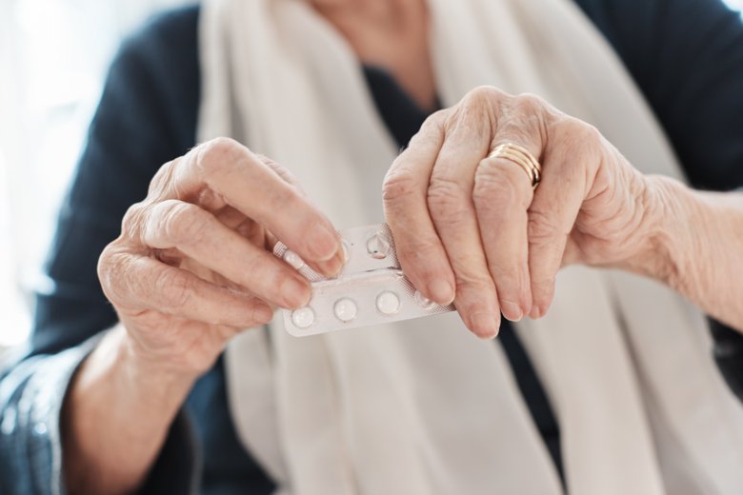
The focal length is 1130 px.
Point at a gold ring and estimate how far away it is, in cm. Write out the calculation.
Location: (520, 160)
Edge pixels: (498, 146), (541, 175)
Apparent size = sqrt((541 - 498)**2 + (175 - 146)**2) = 52 px
True size ~ 1.9 cm
Depth = focal length * true size / apparent size = 1130 * 1.9 / 52 = 41.3 cm
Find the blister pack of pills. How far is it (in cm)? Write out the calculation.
Location: (357, 287)
Edge pixels: (283, 309), (452, 306)
Apparent size = sqrt((452 - 283)**2 + (309 - 306)**2) = 169 px
True size ~ 6.2 cm
Depth = focal length * true size / apparent size = 1130 * 6.2 / 169 = 41.5 cm
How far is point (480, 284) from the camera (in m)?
0.41
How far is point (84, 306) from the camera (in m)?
0.61
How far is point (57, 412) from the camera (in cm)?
53.4
